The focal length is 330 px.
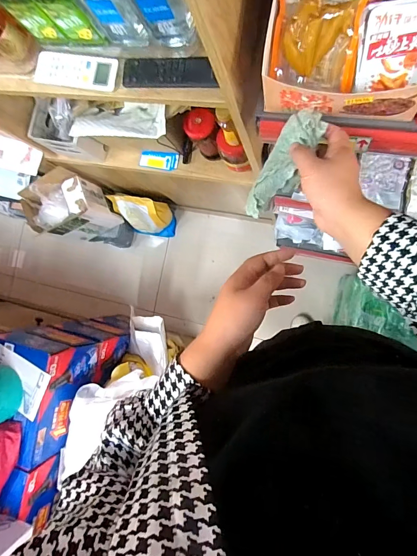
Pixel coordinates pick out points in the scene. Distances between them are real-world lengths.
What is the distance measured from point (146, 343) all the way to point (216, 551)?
958 mm

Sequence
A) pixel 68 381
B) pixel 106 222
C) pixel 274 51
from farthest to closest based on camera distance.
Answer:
pixel 106 222 → pixel 68 381 → pixel 274 51

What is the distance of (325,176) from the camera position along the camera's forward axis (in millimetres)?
366

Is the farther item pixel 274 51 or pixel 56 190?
pixel 56 190

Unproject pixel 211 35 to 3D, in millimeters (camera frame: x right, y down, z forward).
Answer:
(3, -240, 332)

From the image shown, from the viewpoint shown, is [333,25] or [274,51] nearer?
[333,25]

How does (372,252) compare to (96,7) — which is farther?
(96,7)

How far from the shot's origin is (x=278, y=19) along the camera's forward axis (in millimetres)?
392

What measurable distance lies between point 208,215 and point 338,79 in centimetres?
100.8

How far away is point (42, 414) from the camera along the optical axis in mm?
858

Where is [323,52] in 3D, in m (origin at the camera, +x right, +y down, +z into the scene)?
(0.134, -0.264, 0.391)

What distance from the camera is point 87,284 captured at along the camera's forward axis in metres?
1.645

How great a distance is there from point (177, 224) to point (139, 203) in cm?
26.4

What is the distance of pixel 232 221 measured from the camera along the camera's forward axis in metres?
1.401

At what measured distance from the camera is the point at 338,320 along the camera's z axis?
1.151 m

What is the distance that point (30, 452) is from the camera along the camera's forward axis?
84.1 cm

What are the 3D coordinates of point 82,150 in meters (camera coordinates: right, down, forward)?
(-0.326, -0.331, 0.867)

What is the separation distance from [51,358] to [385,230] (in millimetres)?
811

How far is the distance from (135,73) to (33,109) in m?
0.480

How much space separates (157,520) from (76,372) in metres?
0.854

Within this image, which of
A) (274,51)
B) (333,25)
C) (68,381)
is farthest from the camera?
(68,381)

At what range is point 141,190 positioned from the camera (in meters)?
1.328

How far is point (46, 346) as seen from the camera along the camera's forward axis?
913mm
